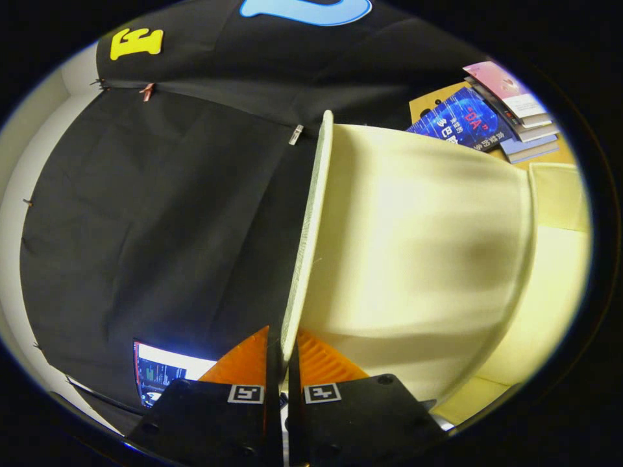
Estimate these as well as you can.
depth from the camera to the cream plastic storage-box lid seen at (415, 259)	156 millimetres
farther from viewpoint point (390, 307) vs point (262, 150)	point (262, 150)
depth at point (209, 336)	617 millimetres
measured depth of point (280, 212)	743 millimetres
